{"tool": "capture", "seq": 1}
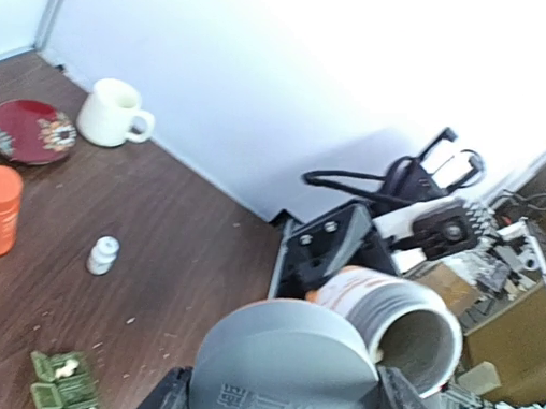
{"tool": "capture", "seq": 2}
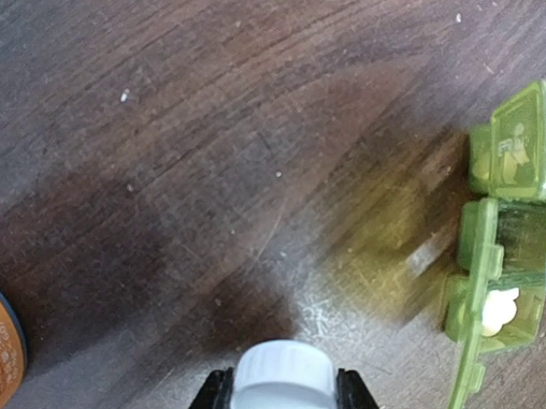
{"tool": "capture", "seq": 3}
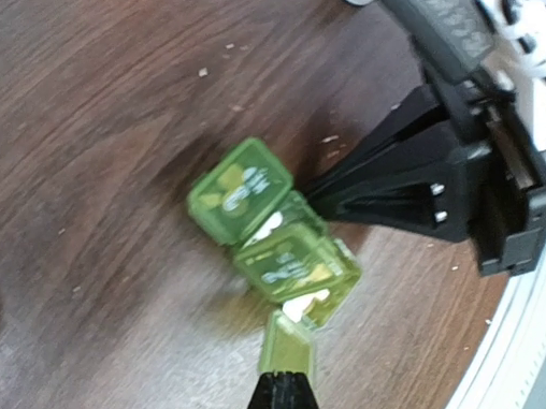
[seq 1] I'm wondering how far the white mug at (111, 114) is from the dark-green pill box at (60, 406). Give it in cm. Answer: 45.5cm
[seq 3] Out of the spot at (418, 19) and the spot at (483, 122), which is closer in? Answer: the spot at (418, 19)
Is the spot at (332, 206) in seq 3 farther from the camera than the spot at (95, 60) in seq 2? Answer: yes
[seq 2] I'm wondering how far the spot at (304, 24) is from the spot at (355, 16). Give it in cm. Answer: 2.0cm
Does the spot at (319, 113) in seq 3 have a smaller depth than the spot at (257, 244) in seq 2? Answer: no
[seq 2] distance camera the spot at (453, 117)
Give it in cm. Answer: 12.3cm
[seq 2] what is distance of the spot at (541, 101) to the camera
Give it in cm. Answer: 6.4cm
